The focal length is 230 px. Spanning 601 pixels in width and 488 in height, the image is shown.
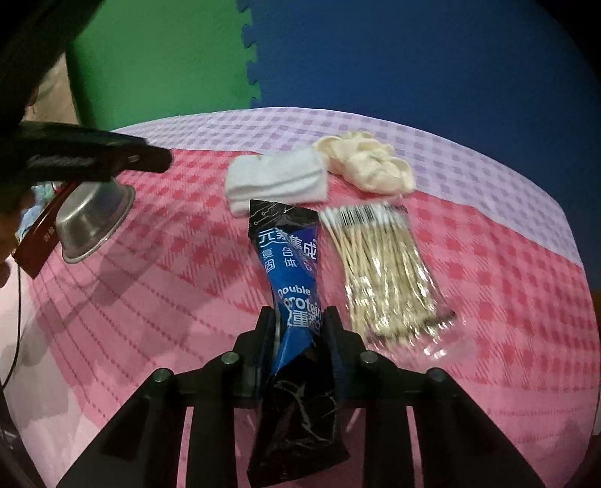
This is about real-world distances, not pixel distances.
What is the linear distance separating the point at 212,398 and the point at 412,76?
38.4cm

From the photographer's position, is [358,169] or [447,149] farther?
[447,149]

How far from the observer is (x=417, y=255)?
0.146m

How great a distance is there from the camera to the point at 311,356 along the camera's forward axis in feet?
0.306

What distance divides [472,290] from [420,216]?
0.077 m

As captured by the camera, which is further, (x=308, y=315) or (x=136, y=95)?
(x=136, y=95)

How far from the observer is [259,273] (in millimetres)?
153

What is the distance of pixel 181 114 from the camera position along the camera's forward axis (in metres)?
0.393

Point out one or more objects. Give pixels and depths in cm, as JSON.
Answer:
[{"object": "blue-and-black snack packet", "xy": [293, 277], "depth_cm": 11.9}]

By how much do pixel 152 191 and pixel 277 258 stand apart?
199 millimetres

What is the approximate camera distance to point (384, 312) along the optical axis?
4.86 inches

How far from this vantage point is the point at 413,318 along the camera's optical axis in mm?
121

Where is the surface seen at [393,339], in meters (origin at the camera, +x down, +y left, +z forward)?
(0.048, -0.052, 0.117)

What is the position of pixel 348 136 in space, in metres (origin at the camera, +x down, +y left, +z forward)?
(-0.115, -0.047, 0.203)

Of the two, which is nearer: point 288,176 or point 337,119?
point 288,176

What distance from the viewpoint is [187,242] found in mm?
172

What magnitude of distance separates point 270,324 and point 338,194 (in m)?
0.134

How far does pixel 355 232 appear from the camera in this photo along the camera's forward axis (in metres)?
0.150
